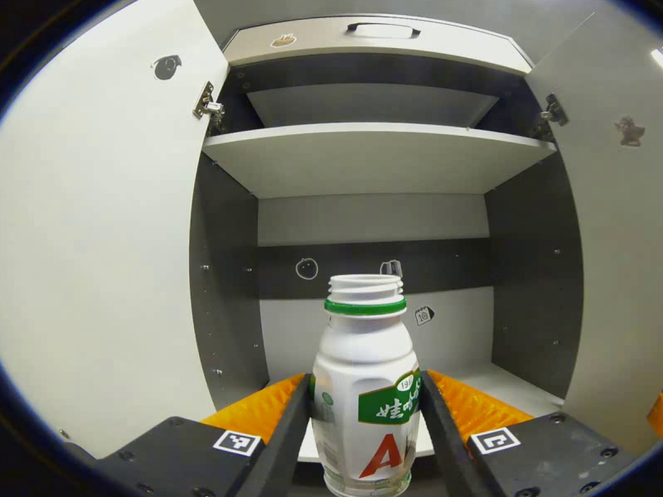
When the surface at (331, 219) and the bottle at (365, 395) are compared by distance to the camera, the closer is the bottle at (365, 395).
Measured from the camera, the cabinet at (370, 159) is 35 cm away.
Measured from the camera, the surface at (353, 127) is 27 cm away.
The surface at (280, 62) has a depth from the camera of 30 cm.
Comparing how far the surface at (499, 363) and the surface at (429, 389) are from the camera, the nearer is the surface at (429, 389).
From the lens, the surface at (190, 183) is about 25 cm away.
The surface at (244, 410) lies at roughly 10 cm from the camera.
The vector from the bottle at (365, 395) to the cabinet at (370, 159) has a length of 34 cm.
